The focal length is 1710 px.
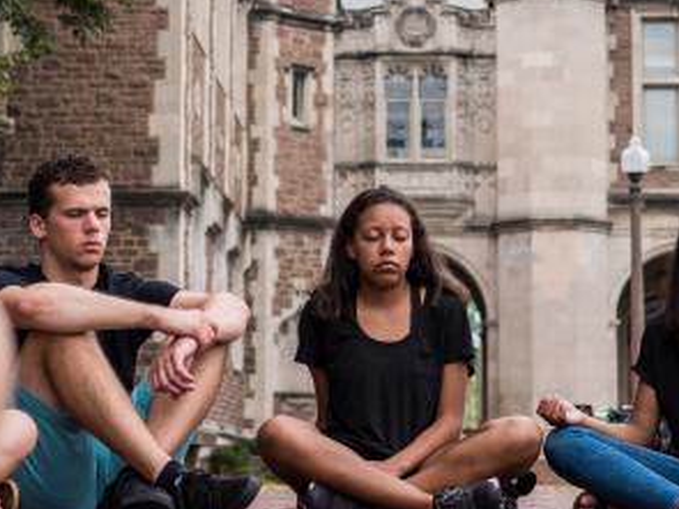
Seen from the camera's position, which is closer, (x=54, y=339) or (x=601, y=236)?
(x=54, y=339)

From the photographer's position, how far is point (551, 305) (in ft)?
87.1

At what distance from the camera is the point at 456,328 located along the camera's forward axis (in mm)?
7283

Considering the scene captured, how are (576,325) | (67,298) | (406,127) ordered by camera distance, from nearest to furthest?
(67,298) < (576,325) < (406,127)

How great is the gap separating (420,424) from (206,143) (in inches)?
573

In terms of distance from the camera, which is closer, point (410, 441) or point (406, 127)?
point (410, 441)

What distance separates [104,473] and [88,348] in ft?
2.43

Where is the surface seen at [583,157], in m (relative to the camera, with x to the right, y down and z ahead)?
(3.83, -1.52, 26.84)

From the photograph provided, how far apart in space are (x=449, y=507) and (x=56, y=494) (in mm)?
1621

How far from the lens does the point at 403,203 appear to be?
7208 millimetres

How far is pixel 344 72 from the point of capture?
32.9m

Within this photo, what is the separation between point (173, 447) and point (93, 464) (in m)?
0.30

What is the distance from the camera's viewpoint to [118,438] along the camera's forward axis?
588 centimetres

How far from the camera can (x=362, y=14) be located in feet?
109

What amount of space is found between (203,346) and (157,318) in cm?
32

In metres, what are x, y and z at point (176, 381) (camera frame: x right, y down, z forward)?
(-0.56, 0.43, 5.85)

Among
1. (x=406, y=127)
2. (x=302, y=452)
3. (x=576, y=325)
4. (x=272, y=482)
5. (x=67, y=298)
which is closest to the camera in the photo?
(x=67, y=298)

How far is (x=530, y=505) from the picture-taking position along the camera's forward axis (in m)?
10.4

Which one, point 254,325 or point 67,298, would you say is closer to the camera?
point 67,298

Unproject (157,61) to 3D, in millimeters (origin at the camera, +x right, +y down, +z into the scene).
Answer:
(-1953, -2077, 18482)

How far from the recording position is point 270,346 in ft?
91.4

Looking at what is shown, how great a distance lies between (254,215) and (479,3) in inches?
754

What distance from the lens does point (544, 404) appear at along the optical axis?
6972 millimetres
